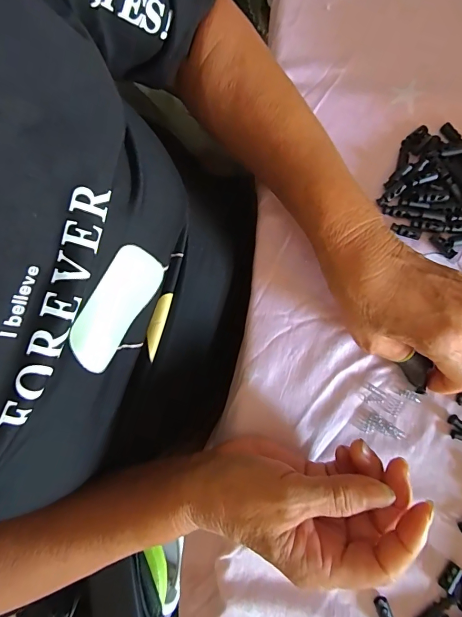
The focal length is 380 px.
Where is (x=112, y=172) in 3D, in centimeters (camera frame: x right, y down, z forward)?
(-6.5, -7.4, 20.6)

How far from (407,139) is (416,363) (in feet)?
0.646

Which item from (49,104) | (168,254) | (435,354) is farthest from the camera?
(168,254)

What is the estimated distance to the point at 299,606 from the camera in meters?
0.257

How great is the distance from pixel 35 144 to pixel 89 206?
0.117 feet

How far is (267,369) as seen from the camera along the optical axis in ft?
0.969

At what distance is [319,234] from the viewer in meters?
0.247

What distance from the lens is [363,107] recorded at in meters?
0.342

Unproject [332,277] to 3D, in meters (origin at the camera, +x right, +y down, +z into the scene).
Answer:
(0.068, -0.021, 0.252)

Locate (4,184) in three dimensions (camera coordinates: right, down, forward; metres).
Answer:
(-0.103, -0.056, 0.171)

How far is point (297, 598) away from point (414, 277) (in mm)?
232

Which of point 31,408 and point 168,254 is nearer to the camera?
point 31,408

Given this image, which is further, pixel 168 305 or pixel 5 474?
pixel 168 305

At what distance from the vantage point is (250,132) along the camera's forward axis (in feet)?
0.888

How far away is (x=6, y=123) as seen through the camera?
6.64 inches

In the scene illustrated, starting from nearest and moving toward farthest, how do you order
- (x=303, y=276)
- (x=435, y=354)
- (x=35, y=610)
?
(x=435, y=354) → (x=303, y=276) → (x=35, y=610)

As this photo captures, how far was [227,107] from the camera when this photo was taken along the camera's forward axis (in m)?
0.274

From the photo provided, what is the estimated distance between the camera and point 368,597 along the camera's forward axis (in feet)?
0.861

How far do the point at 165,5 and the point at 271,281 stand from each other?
200 millimetres

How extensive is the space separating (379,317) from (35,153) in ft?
0.699

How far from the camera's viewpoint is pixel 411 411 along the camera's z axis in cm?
28.6

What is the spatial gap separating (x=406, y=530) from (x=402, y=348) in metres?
0.112

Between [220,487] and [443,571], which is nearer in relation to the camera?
[220,487]
